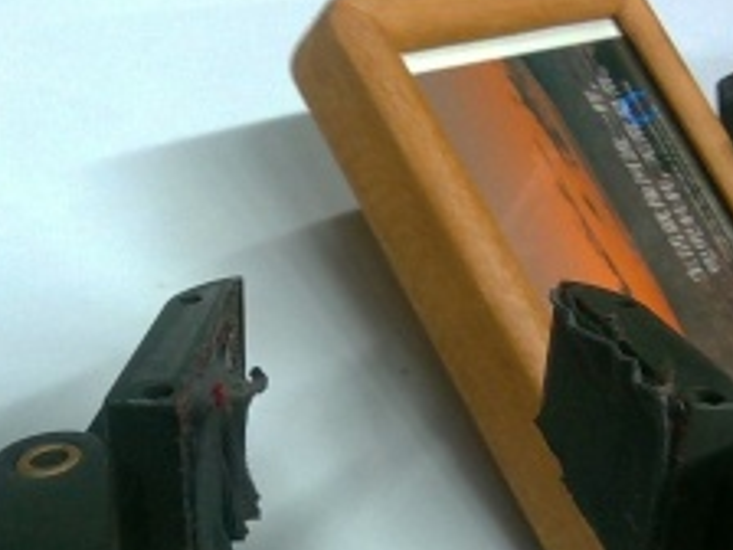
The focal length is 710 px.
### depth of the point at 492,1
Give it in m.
Its depth is about 0.171 meters.

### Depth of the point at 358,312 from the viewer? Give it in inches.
Looks like 7.0 inches.

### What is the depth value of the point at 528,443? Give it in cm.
Its depth is about 12.8 centimeters.

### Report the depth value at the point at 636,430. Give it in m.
It's about 0.079 meters away.

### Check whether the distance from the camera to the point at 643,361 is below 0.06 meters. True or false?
False.

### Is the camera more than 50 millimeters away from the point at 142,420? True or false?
True.

